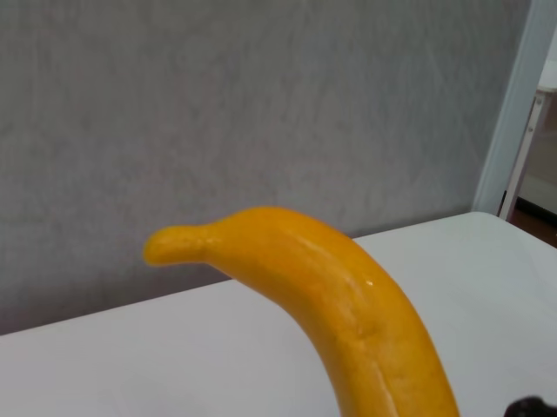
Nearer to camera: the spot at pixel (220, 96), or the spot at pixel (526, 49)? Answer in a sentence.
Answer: I'd say the spot at pixel (220, 96).
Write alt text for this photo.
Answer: A shiny yellow-orange toy-like banana in front of a white table and a grey panel.
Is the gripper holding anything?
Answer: It isn't clear, because the gripper's grasp can't be seen in the photo.
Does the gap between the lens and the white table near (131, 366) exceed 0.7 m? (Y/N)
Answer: N
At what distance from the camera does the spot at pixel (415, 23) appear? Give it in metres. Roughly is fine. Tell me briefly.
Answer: Close to 0.64 m.
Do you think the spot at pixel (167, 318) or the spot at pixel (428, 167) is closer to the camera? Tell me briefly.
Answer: The spot at pixel (167, 318), by the look of it.
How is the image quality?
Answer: Slightly soft, with even indoor lighting
